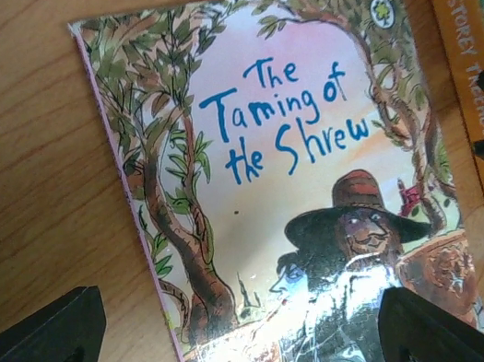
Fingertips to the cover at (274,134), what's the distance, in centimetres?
~6.5 cm
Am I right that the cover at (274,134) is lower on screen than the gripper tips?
no
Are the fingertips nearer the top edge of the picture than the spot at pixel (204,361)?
yes
